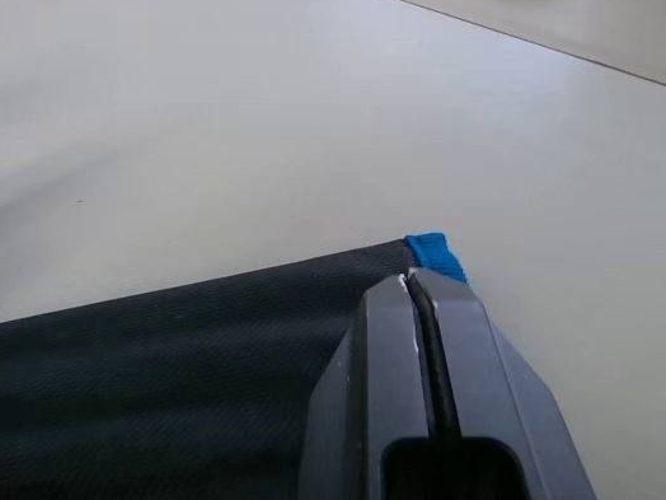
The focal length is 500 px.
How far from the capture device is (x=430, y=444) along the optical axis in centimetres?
5.7

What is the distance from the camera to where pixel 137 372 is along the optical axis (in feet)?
0.36

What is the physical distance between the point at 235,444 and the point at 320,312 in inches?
1.30

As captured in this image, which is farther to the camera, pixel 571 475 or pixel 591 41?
pixel 591 41

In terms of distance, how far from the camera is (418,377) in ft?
0.21

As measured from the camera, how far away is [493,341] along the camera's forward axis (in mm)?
69

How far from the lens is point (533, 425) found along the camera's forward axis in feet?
0.19

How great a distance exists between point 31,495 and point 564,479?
0.322 ft

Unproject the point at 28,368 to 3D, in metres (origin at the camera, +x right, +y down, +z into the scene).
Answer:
(-0.070, 0.027, 0.116)

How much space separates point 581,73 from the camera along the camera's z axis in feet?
0.54

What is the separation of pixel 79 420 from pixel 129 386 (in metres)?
0.01

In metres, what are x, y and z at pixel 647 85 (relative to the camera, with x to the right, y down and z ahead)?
(0.103, -0.054, 0.155)

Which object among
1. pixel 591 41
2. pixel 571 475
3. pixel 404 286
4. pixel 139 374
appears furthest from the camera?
pixel 591 41

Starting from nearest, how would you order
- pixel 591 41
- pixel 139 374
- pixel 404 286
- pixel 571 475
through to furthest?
pixel 571 475, pixel 404 286, pixel 139 374, pixel 591 41

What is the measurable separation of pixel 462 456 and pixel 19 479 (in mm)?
91

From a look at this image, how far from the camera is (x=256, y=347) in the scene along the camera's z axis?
109 millimetres

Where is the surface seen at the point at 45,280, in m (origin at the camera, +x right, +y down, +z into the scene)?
(-0.076, 0.008, 0.134)

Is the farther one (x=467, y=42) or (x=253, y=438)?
(x=467, y=42)

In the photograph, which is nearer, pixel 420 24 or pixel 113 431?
pixel 113 431

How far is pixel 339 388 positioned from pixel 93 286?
0.291 feet

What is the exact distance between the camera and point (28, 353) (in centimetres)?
11.9

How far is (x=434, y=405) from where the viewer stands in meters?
0.06
